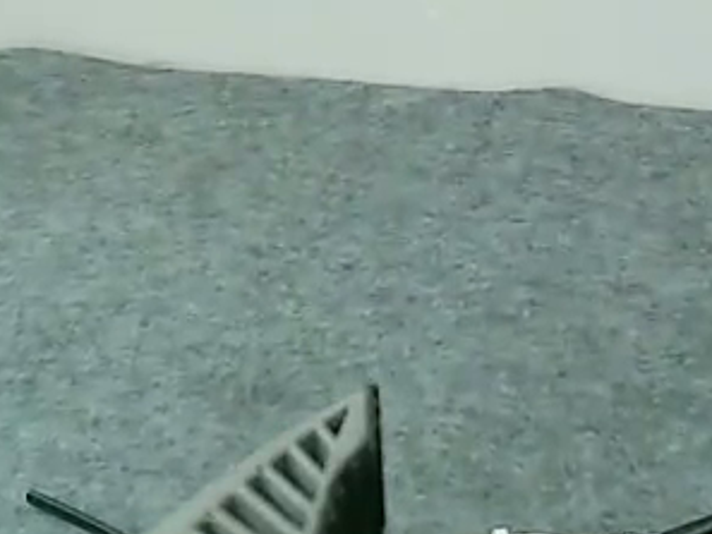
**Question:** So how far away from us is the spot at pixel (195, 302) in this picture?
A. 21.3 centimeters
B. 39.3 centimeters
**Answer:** B

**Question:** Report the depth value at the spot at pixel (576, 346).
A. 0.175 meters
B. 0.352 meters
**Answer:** B

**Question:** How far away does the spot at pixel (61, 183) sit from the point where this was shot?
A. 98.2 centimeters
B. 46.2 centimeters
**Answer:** B

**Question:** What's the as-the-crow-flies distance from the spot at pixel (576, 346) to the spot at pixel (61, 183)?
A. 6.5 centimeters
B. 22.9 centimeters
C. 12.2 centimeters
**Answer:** B

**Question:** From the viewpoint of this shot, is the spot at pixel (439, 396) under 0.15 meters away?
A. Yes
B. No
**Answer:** B

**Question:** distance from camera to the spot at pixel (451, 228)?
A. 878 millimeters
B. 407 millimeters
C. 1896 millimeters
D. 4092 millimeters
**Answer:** B

